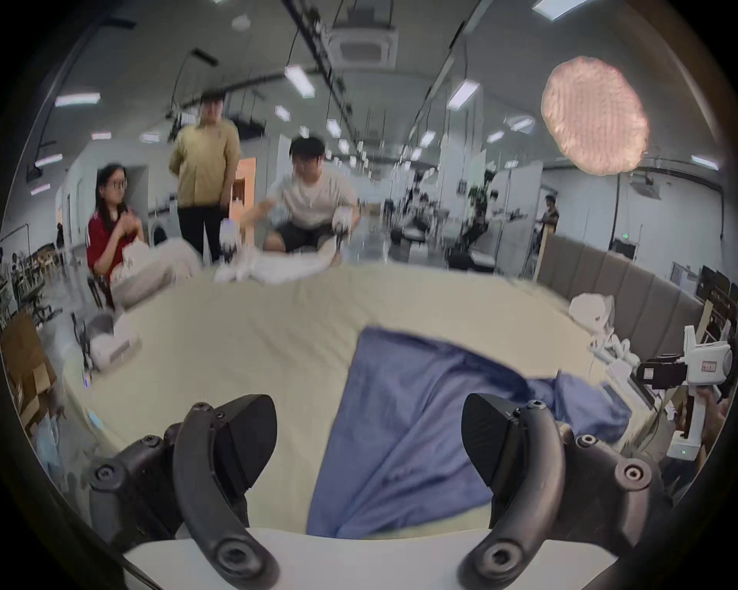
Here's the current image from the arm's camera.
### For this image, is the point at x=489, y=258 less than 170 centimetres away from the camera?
No

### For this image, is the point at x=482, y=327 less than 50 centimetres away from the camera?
No

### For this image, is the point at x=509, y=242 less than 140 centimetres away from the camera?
No

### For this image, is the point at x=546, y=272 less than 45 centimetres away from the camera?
No

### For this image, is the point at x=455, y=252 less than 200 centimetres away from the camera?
No

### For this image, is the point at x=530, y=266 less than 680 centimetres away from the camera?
Yes

